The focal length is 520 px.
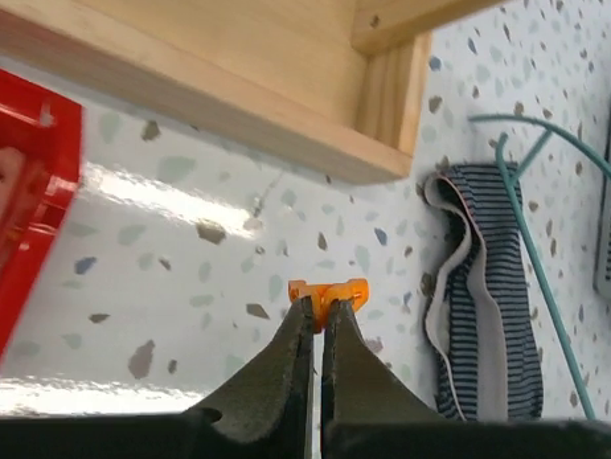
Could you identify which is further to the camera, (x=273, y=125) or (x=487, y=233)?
(x=487, y=233)

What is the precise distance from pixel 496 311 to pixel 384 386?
0.353 meters

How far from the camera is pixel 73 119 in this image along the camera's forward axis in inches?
8.86

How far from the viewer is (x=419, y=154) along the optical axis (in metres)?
0.417

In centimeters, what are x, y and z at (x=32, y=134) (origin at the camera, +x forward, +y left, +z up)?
(22.3, 11.2, 3.9)

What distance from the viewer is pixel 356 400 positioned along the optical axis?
0.079 metres

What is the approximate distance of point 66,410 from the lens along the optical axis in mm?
264

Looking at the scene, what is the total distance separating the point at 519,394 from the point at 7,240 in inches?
16.17

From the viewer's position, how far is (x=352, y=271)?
0.373 m

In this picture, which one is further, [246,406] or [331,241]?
[331,241]

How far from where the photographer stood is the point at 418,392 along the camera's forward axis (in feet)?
1.355

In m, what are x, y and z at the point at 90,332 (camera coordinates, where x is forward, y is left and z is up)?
(0.271, 0.108, -0.052)

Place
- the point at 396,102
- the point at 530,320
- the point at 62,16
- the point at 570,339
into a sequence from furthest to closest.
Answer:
the point at 570,339 → the point at 530,320 → the point at 396,102 → the point at 62,16

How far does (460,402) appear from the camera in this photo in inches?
16.34

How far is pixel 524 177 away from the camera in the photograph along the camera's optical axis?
0.510 metres

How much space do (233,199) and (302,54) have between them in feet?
0.355

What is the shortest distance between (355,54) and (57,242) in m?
0.231

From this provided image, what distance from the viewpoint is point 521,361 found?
45.3cm

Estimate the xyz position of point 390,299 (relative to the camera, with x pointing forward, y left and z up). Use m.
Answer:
(0.395, -0.067, -0.054)

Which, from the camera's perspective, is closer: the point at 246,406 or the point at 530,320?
the point at 246,406

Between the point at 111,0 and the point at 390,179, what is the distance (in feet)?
0.620

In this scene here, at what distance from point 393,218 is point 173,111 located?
18.8 centimetres

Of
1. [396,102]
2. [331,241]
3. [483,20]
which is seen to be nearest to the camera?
[396,102]
